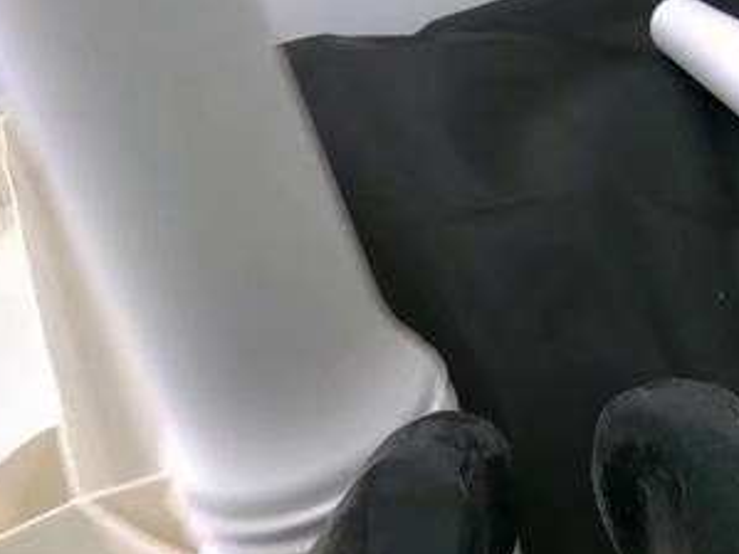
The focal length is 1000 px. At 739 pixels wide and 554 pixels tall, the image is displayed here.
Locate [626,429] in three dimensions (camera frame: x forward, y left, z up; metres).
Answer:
(0.089, -0.023, -0.014)

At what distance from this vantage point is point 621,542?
92mm

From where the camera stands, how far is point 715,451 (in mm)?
74

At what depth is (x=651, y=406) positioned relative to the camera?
0.089 metres

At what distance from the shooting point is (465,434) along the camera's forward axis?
3.51 inches

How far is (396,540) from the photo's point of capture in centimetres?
7.1

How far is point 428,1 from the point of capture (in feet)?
1.749

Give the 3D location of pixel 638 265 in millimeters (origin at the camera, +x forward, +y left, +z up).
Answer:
(267, -73, 3)

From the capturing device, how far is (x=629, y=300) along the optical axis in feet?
0.836

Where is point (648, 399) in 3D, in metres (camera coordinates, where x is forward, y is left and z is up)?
(0.091, -0.026, -0.011)

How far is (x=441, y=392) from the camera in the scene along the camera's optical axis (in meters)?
0.158

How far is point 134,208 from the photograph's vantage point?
0.429 ft
